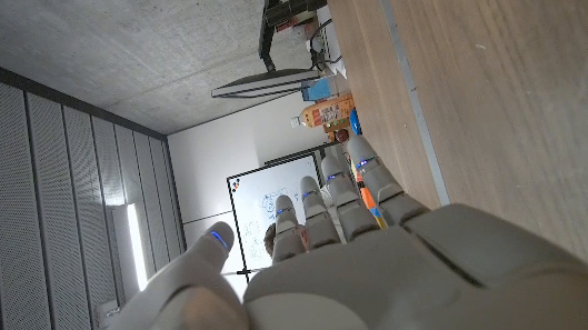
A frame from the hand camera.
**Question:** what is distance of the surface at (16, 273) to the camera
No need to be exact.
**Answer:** 96 cm

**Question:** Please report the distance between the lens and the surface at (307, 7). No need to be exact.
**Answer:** 66 cm

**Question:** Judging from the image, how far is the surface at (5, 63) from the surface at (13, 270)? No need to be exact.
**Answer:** 92 cm

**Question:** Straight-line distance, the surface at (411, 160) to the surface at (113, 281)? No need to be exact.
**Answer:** 180 cm

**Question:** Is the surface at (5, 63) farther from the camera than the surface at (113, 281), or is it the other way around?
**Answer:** the surface at (113, 281)

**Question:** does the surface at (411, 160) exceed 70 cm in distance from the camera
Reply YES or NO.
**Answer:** NO

